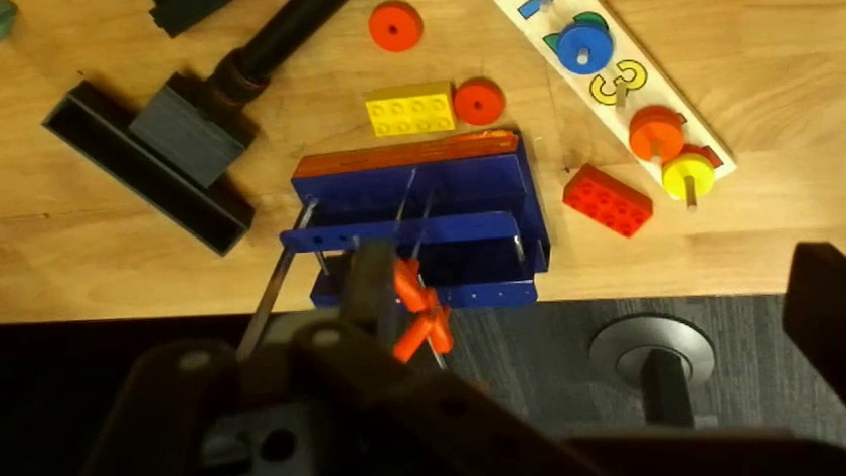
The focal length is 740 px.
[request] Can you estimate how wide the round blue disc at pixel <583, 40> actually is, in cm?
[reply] 3.8 cm
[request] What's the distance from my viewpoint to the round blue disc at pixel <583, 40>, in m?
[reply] 0.495 m
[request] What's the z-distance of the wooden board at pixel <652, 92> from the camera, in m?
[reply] 0.520 m
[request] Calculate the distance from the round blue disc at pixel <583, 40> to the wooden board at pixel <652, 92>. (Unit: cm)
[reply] 6.6 cm
